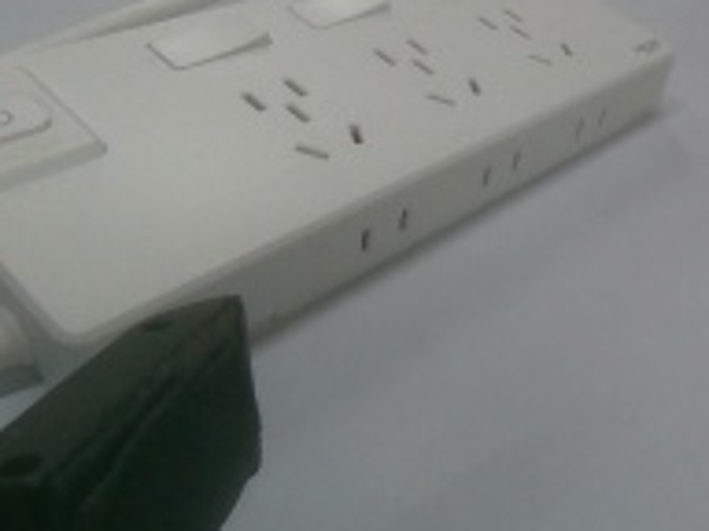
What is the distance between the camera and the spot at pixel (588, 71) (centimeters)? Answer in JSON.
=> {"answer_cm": 24.2}
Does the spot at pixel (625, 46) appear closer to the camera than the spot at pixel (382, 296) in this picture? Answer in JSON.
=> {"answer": false}
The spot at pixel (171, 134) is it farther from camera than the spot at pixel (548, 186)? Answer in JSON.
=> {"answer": false}
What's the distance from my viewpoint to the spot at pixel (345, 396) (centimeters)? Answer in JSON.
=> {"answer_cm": 17.9}
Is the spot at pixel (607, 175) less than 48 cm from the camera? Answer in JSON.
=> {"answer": true}
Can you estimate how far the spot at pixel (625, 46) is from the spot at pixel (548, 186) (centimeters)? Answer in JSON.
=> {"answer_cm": 6.1}
